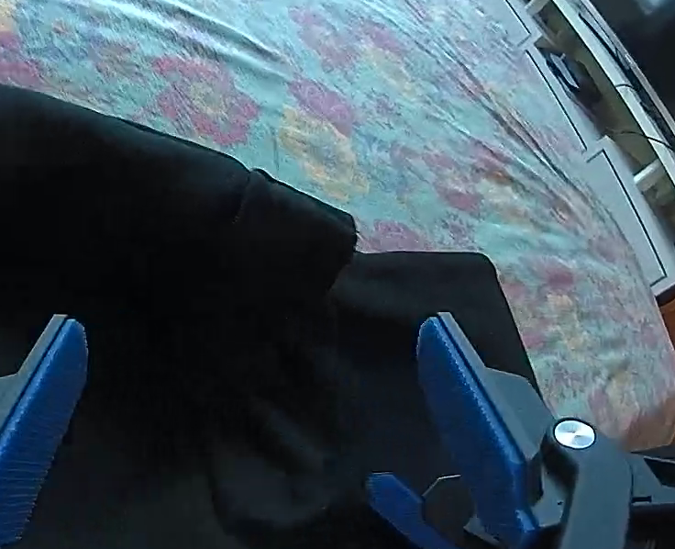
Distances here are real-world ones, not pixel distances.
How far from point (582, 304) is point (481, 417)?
539 mm

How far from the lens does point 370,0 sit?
1.987ft

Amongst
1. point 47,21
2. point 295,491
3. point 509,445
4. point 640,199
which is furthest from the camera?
point 640,199

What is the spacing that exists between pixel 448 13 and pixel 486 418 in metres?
0.828

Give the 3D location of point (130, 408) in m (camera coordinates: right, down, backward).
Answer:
(-0.074, 0.052, -0.194)

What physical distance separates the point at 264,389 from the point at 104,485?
0.076 metres

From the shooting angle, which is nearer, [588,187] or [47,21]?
[47,21]

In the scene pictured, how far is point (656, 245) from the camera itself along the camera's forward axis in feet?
4.760

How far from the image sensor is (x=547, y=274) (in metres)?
0.542

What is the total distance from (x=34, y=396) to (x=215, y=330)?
0.129 metres

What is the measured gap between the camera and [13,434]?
0.250 feet

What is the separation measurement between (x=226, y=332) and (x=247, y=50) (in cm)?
25.0

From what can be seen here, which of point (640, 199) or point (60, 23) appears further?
point (640, 199)

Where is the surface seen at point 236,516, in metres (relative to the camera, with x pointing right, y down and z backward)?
(-0.034, 0.092, -0.194)

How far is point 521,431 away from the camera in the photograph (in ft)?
0.289

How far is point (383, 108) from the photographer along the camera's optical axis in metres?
0.474

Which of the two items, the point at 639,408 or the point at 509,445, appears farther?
the point at 639,408

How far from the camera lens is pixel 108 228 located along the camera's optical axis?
7.23 inches

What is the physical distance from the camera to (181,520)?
0.185 meters

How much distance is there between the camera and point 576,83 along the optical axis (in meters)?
1.725

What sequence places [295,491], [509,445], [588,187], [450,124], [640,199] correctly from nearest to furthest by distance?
[509,445]
[295,491]
[450,124]
[588,187]
[640,199]

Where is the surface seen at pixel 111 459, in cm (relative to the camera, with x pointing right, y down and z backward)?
(-7.7, 6.8, -18.0)

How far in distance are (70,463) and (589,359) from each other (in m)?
0.497
